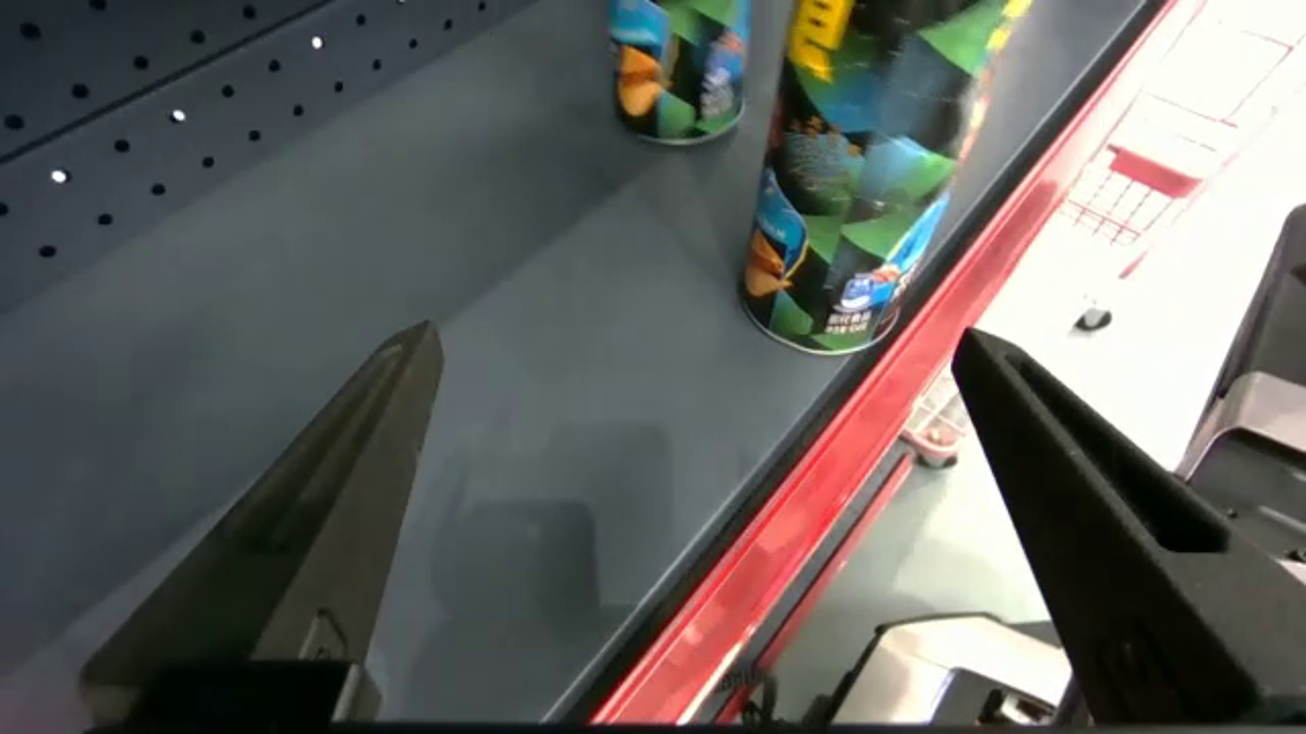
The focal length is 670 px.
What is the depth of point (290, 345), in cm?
27.9
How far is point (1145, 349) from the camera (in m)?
1.330
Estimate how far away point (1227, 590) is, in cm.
7.3
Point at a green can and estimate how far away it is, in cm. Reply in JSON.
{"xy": [878, 119], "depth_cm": 18.2}
